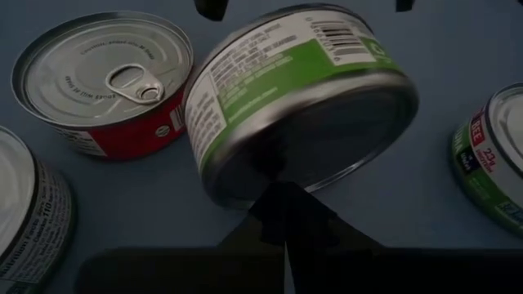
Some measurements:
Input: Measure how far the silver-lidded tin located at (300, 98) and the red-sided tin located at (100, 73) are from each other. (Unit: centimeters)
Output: 11.6 cm
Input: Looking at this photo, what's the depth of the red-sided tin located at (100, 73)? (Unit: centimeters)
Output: 13.2 cm
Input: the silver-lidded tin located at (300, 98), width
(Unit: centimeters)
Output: 6.4 cm
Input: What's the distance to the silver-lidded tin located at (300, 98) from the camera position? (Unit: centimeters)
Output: 6.5 cm
